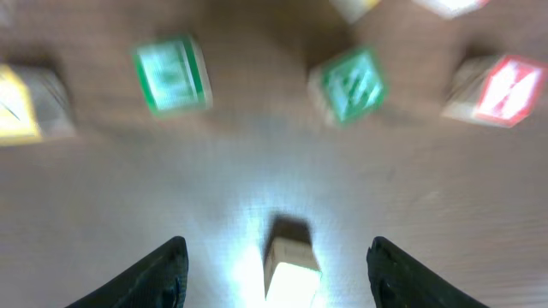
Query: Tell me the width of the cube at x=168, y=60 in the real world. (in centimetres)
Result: 3.3 cm
